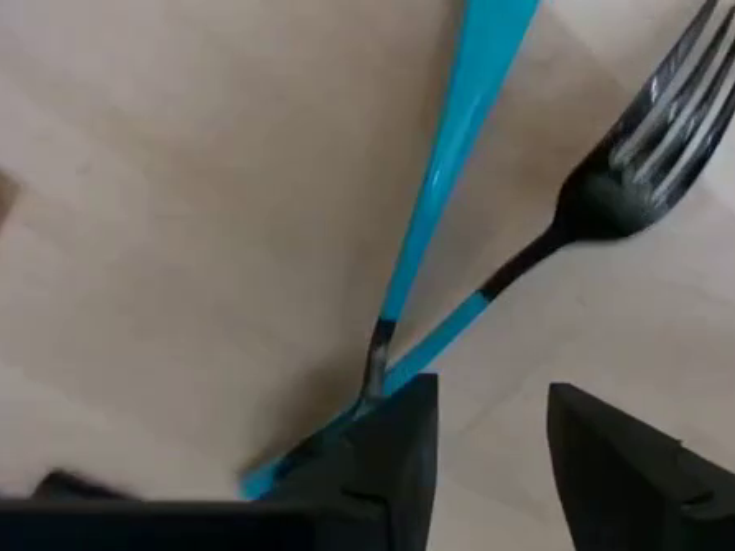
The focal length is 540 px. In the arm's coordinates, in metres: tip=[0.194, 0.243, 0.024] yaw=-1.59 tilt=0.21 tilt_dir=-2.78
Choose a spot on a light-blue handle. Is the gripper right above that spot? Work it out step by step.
Light-blue handle: pixel (489, 60)
Spot straight below the gripper: (482, 316)
Gap right in the picture: about -0.001 m
Gap up in the picture: about 0.059 m
Picture right, in the arm's axes = (cos(yaw), sin(yaw)) = (cos(-1.59), sin(-1.59)) = (-0.019, -1.000)
Picture up, in the arm's axes = (-sin(yaw), cos(yaw)) = (1.000, -0.019)
Move = gap right * picture right + gap up * picture up = -0.001 * (-0.019, -1.000) + 0.059 * (1.000, -0.019) = (0.059, 0.000) m
Goal = tip + move = (0.194, 0.243) + (0.059, 0.000) = (0.253, 0.243) m
Distance to move = sqrt(0.059^2 + 0.000^2) = 0.059 m
Lined up (within 0.02 m)? 0.059 >= 0.02, so no
